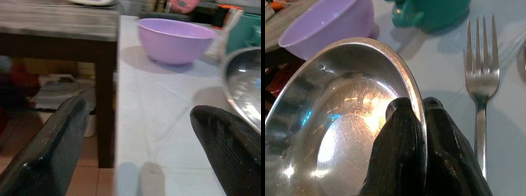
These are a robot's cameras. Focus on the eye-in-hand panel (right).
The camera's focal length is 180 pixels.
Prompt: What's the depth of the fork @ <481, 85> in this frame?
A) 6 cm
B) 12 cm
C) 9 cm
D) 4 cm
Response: B

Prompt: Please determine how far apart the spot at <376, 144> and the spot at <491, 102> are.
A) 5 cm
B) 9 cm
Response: B

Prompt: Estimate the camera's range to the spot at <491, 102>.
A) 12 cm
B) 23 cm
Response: A

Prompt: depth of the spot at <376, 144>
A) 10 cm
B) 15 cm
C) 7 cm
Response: C

